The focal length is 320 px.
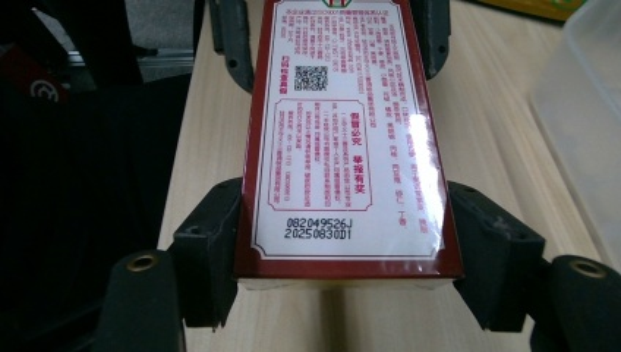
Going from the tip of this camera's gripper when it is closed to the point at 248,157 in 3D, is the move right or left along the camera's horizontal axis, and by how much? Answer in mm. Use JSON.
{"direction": "left", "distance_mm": 25}

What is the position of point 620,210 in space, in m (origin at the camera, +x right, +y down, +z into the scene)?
(0.138, 0.015, 0.141)

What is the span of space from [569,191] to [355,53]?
15.6 centimetres

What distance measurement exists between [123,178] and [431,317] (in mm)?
243

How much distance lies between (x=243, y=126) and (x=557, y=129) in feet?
0.591

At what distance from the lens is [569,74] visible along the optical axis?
0.163m

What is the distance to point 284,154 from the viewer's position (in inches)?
3.31

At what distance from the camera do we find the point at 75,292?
0.225 metres

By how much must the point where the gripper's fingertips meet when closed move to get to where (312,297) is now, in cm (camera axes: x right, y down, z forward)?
(-0.8, 5.0, 3.7)

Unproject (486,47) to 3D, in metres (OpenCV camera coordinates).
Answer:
(0.131, -0.095, 0.235)

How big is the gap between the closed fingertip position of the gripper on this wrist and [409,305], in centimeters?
7.4

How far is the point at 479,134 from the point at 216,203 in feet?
0.581

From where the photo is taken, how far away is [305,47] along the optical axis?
0.101 m

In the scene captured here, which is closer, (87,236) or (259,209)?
(259,209)

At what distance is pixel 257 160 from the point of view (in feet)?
0.274

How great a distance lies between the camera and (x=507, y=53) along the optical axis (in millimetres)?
232

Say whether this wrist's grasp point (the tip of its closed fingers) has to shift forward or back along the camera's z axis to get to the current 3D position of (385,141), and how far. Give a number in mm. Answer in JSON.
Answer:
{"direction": "back", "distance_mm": 27}

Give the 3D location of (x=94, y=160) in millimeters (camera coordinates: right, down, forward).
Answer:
(-175, -12, 257)

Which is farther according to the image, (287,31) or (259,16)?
(259,16)

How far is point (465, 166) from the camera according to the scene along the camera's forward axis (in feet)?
0.603

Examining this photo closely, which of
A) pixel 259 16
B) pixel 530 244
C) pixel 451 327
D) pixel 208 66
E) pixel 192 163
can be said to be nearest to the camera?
pixel 530 244

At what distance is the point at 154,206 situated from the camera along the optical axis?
0.845ft

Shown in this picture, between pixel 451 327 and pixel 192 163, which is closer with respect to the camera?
pixel 451 327

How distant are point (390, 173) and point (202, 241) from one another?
0.157 ft

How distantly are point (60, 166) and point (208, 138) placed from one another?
130 mm

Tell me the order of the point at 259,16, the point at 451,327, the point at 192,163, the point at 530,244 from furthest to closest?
the point at 259,16 > the point at 192,163 > the point at 451,327 > the point at 530,244

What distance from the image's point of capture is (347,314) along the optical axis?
145 millimetres
